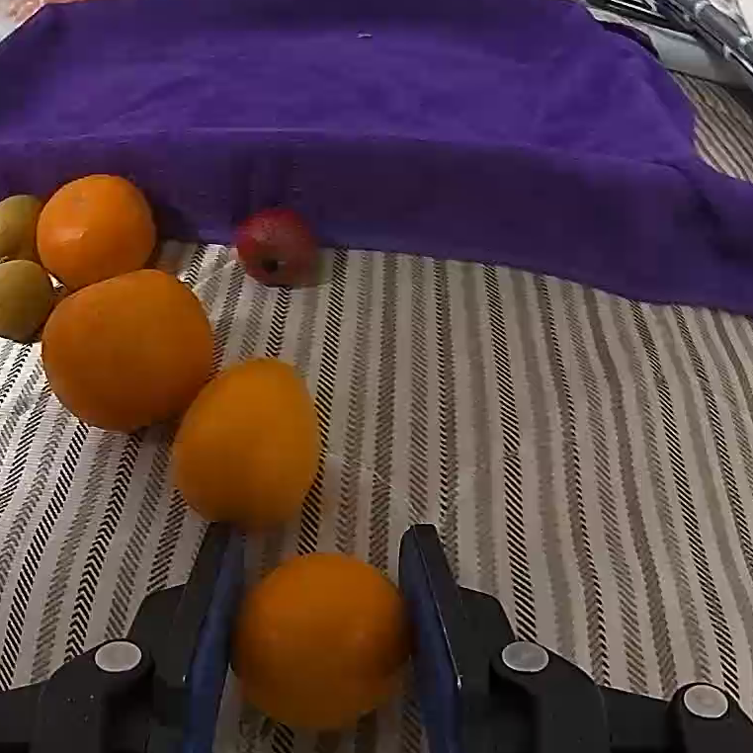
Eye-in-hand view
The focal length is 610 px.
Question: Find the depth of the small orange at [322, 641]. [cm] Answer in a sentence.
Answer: The small orange at [322, 641] has a depth from the camera of 9.2 cm.

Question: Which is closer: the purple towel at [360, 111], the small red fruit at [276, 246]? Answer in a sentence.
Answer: Of the two, the purple towel at [360, 111] and the small red fruit at [276, 246], the one nearest the camera is the small red fruit.

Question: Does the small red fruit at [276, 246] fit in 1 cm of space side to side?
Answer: No.

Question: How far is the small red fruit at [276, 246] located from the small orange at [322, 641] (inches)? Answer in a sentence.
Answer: Measured in 3D, the distance from the small red fruit at [276, 246] to the small orange at [322, 641] is 4.6 in.

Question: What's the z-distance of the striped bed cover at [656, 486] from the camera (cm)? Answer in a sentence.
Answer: The z-distance from the camera to the striped bed cover at [656, 486] is 13.6 cm.

